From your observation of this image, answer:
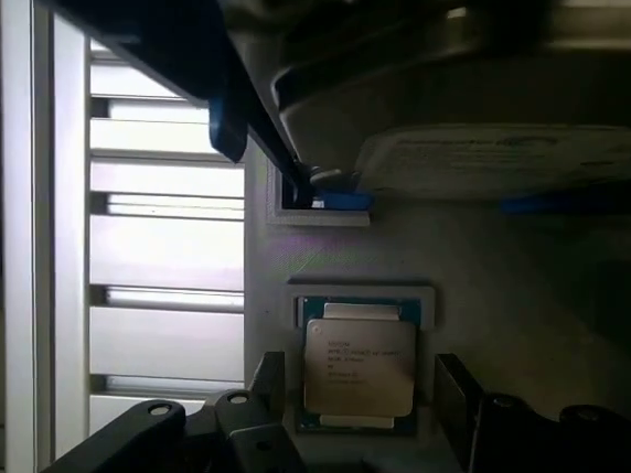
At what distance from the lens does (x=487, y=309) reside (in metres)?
0.174

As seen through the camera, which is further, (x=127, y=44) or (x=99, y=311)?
(x=99, y=311)

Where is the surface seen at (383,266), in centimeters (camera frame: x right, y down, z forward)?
(2.7, 1.2, 17.5)

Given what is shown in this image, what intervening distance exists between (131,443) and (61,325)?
0.131 meters

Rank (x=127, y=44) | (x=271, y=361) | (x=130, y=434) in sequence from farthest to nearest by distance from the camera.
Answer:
(x=271, y=361)
(x=130, y=434)
(x=127, y=44)

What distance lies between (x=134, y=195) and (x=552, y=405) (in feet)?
0.643

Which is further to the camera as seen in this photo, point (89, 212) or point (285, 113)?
point (89, 212)

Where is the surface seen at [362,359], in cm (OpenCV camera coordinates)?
(1.8, 4.7, 16.5)

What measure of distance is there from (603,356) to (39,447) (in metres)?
0.246

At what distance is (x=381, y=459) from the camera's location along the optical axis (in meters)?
0.180

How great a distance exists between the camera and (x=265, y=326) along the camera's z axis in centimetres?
17.7

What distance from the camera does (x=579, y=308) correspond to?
172 millimetres

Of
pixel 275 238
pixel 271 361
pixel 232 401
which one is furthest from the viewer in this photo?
pixel 275 238

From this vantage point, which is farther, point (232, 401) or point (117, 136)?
point (117, 136)

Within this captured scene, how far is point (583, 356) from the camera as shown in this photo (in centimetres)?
17.3

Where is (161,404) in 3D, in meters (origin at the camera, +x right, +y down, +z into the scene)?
(-0.036, 0.039, 0.101)

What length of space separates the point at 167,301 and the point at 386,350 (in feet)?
0.313

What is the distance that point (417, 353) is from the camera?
0.561ft

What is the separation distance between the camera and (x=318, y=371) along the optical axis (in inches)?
6.56

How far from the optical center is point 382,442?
0.180 metres

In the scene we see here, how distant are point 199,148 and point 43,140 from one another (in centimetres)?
6.8

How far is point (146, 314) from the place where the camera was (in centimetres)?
18.8

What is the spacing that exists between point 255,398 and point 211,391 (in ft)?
0.296
